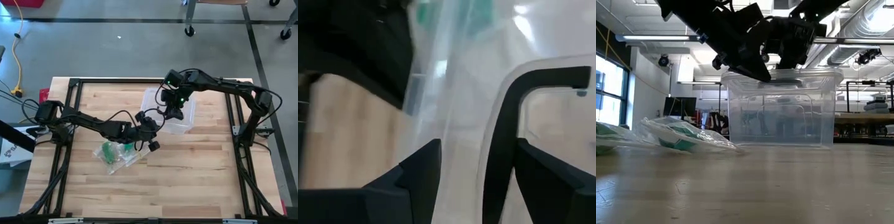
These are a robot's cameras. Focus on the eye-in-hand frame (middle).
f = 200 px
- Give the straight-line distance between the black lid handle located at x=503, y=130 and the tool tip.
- about 22 mm
